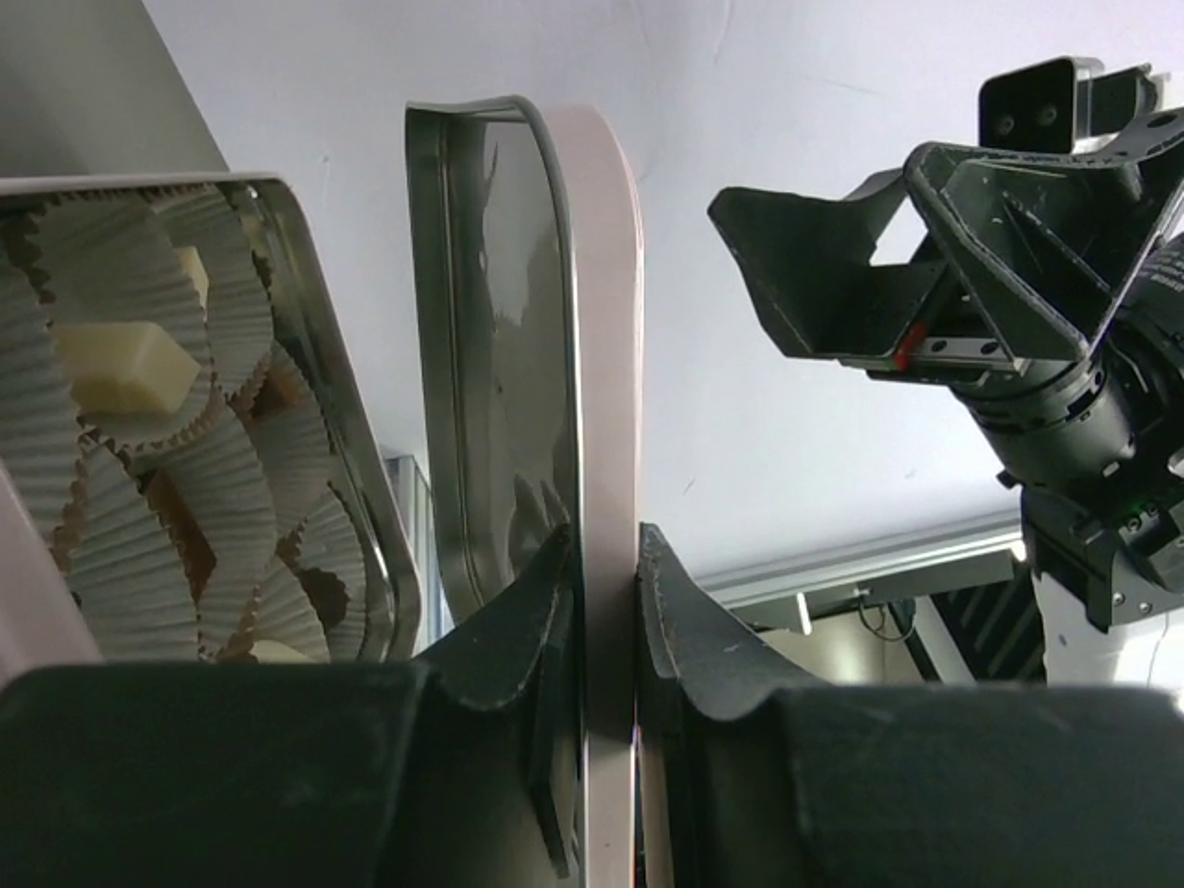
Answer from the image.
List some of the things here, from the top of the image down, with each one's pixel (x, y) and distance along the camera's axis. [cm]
paper candy cup: [104, 258]; 18.6 cm
white chocolate candy: [189, 258]; 22.2 cm
paper candy cup: [239, 315]; 24.4 cm
white chocolate candy: [111, 367]; 17.3 cm
paper candy cup: [39, 419]; 17.5 cm
paper candy cup: [293, 446]; 26.2 cm
paper candy cup: [217, 476]; 20.9 cm
paper candy cup: [328, 541]; 28.2 cm
paper candy cup: [128, 581]; 18.2 cm
paper candy cup: [285, 615]; 23.0 cm

